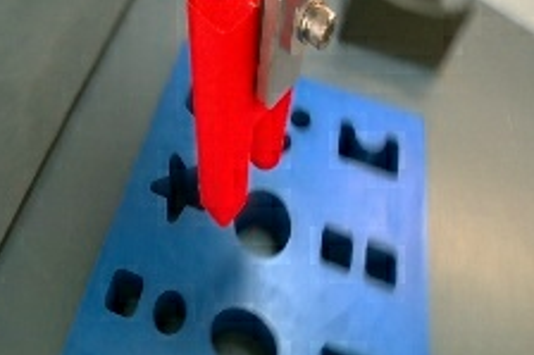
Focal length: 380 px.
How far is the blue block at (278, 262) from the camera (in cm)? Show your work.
Physical span ≈ 22.6 cm
Edges: (113, 222), (425, 298)
Span in the image = √((425 − 113)² + (298 − 222)²) = 321 px
Depth = focal length × physical span ÷ span in the image = 380 × 22.6 ÷ 321 = 26.8 cm
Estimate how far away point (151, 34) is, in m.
0.432
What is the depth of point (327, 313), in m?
0.251
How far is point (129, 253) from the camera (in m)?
0.265
